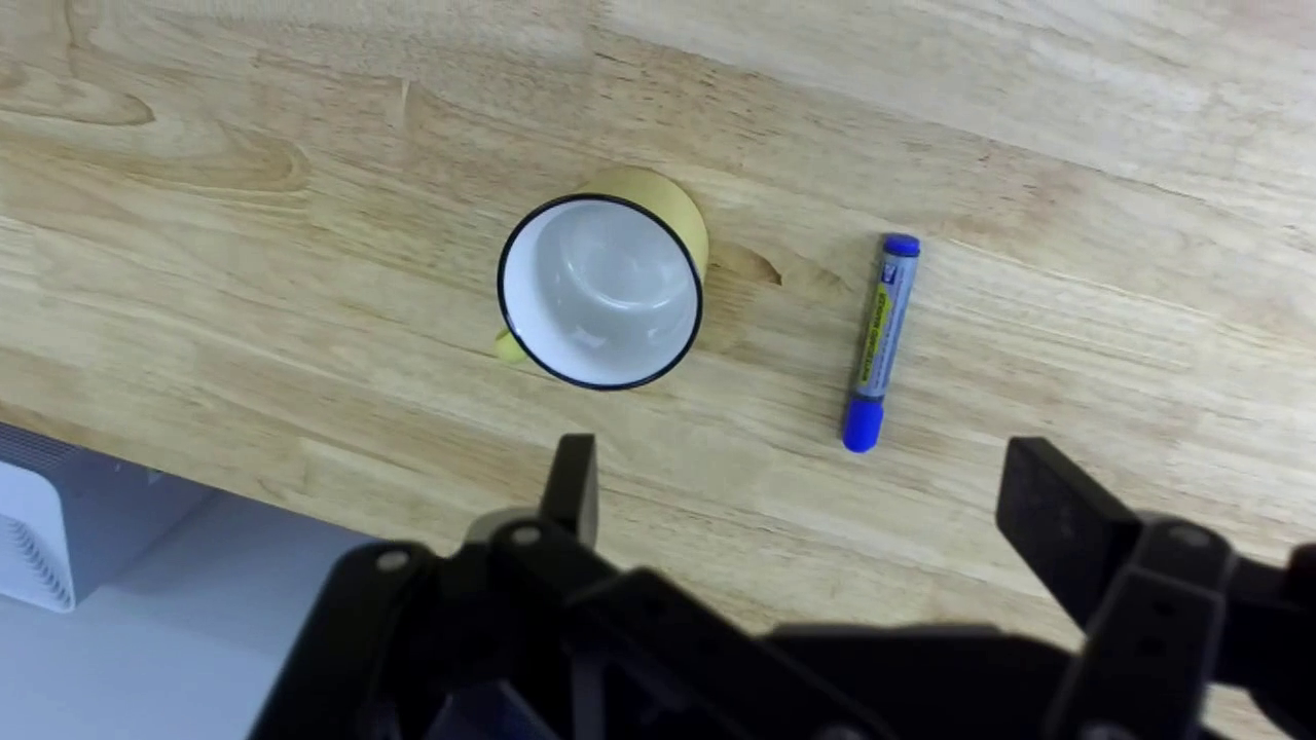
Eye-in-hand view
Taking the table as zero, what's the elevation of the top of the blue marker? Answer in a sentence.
It reaches 1.8 centimetres.
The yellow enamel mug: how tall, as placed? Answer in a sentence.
It stands 8.7 centimetres high.
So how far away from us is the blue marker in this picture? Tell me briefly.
Approximately 38.5 centimetres.
